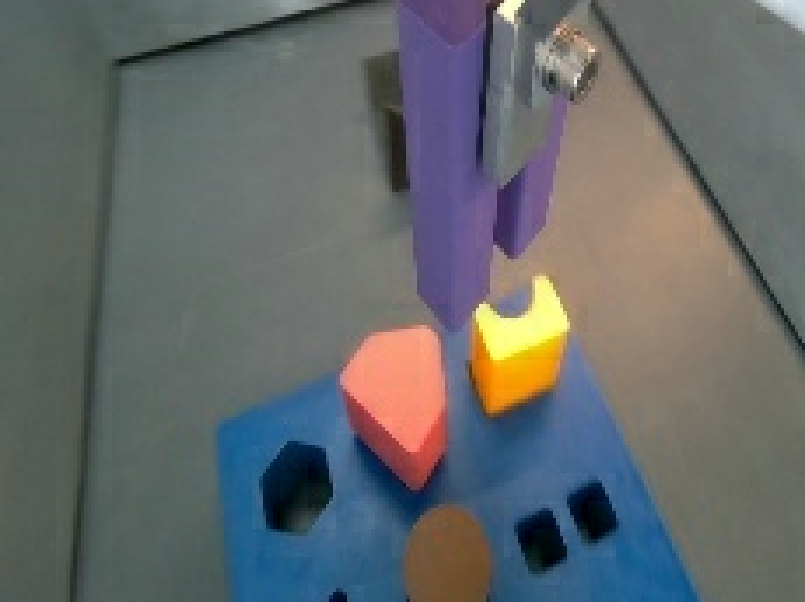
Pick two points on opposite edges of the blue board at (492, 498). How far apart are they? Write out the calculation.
Real size ≈ 24.2 cm
Edges: (225, 498), (649, 498)
Size in pixels = 649 − 225 = 424 px
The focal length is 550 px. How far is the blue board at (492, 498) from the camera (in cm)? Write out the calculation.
Depth = focal length × real size ÷ size in pixels = 550 × 24.2 ÷ 424 = 31.4 cm
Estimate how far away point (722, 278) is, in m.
0.444
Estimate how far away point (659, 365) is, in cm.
40.6
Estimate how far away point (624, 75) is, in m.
0.570
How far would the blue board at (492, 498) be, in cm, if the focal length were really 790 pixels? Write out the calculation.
Depth = focal length × real size ÷ size in pixels = 790 × 24.2 ÷ 424 = 45.1 cm
